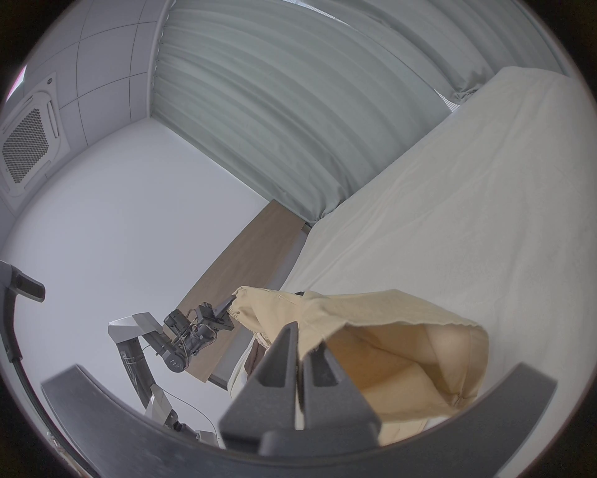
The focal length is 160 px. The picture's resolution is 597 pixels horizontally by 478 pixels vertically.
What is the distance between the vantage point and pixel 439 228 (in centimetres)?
32.2

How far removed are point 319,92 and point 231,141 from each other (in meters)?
0.87

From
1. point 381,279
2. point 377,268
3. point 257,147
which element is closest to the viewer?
point 381,279

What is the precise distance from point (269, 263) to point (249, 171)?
866mm

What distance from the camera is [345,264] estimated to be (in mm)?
614

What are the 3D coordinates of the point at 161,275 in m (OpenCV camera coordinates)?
(-0.919, 0.244, 0.868)

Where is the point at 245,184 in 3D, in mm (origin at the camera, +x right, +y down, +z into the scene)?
(-525, -553, 1530)

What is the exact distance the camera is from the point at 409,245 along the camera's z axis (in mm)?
386

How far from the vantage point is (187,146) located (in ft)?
4.58

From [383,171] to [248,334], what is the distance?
1.36m

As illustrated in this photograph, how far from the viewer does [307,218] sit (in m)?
1.54

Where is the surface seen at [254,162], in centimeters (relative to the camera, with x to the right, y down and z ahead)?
(-39.2, -68.8, 132.9)

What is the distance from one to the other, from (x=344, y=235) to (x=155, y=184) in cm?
160.8

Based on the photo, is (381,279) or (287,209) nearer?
(381,279)

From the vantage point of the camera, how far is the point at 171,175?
1.21 metres

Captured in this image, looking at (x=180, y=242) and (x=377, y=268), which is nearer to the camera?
(x=377, y=268)

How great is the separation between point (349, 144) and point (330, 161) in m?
0.19

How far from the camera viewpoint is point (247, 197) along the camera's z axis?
1.49 m

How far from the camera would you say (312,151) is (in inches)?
42.83

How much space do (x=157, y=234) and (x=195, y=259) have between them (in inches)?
14.39

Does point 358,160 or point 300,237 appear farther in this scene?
point 300,237

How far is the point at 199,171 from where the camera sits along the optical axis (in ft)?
4.45

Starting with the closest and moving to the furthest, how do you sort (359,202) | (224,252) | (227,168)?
(359,202) → (224,252) → (227,168)
